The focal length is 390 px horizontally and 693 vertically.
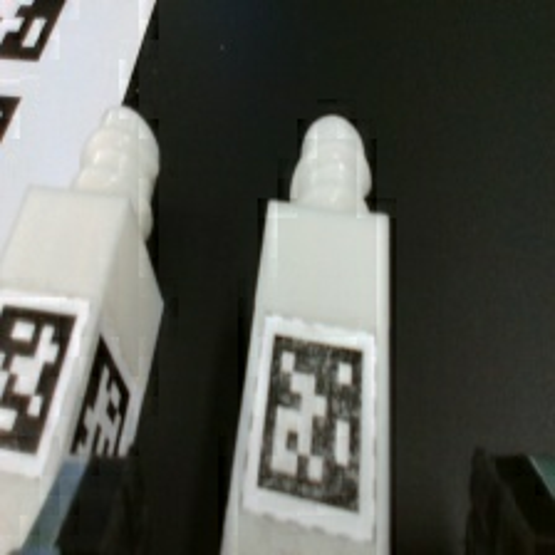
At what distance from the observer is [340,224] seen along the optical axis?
0.096 m

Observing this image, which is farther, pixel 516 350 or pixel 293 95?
pixel 293 95

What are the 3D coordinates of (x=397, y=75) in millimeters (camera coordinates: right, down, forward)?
(47, -45, 159)

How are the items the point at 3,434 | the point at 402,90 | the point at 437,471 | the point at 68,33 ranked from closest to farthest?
the point at 3,434
the point at 437,471
the point at 402,90
the point at 68,33

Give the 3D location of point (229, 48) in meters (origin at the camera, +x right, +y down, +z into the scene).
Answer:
(-0.023, -0.055, 0.171)

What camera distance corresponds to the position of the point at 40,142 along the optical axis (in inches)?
6.14

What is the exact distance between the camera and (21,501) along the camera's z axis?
0.077 metres

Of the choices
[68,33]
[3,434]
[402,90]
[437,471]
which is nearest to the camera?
[3,434]

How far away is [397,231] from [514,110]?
58mm

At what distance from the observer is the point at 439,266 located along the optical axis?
12.6 centimetres

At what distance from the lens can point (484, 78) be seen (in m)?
0.155

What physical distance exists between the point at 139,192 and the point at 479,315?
104mm

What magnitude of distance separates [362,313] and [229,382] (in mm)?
47

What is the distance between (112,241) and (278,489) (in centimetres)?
5.5

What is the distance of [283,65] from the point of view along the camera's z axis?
0.542ft

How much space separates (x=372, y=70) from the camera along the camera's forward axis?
161mm

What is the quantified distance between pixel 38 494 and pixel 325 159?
8.1 centimetres

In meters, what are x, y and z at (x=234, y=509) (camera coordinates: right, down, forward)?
(-0.009, 0.025, 0.074)

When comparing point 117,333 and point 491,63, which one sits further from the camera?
point 491,63

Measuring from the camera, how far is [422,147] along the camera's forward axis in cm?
14.4

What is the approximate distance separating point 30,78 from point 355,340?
0.162m

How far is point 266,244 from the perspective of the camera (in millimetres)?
96

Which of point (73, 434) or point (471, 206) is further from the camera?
point (471, 206)
